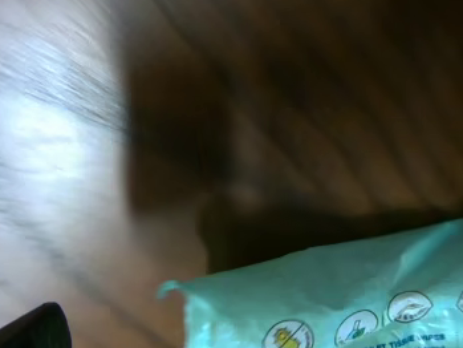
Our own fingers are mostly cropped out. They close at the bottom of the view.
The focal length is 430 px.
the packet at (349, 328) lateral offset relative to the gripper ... Right by 19 mm.
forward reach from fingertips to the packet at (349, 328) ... 14 mm.
